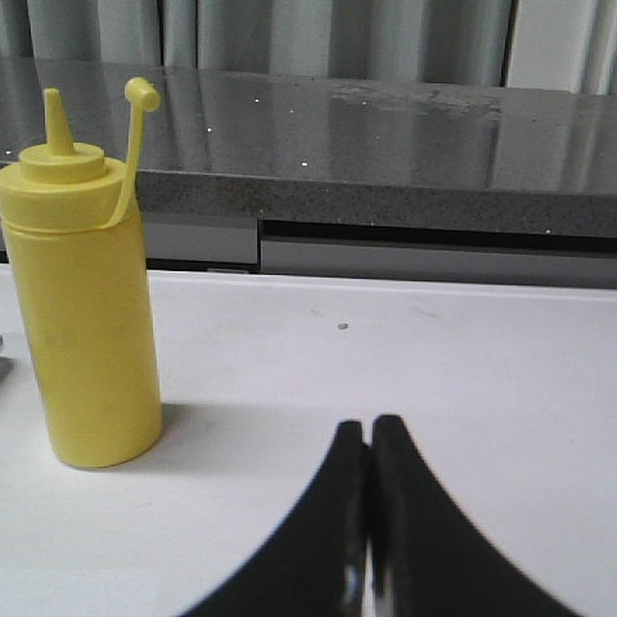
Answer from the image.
**Question:** Say whether the arm needs to shift left or right to align with the bottle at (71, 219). Use a full sentence.
**Answer:** The lateral correction needed for the bottle is to the left.

**Question:** Along the tool's pointing axis, how far past the tip is the bottle in inches? No need to be exact. Use a full sentence.
**Answer:** Along where the gripper points, the separation between its tips and the bottle is 7 inches.

